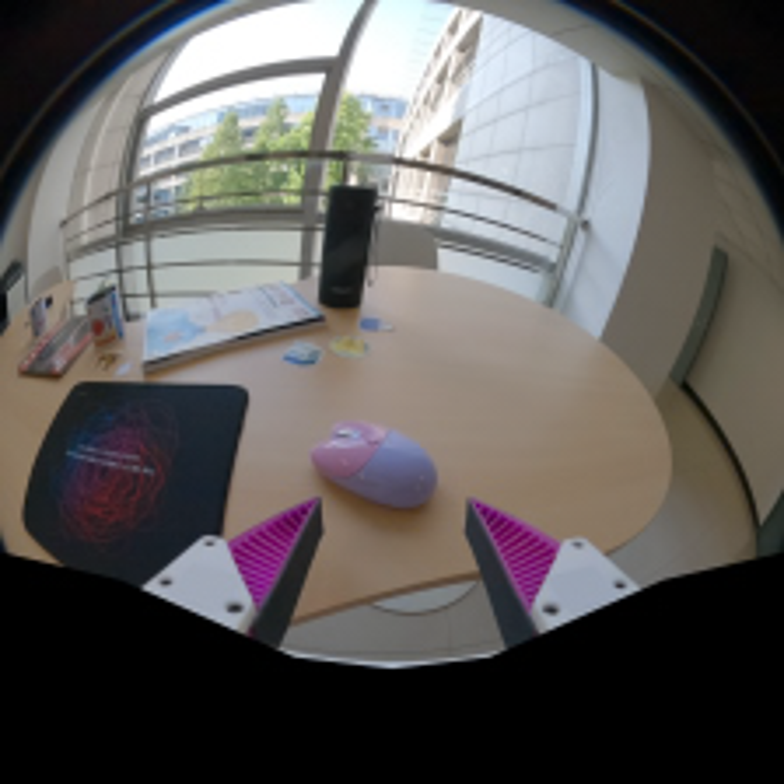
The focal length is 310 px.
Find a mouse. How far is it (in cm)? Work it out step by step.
Pixel: (379, 463)
Endpoints: (329, 439), (433, 491)
Size in pixels = √((433 − 329)² + (491 − 439)²) = 116 px
Real size ≈ 8.7 cm
Depth = focal length × real size ÷ size in pixels = 310 × 8.7 ÷ 116 = 23.2 cm
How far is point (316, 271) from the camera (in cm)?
159.3
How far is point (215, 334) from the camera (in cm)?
36.4
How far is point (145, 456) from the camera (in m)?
0.20
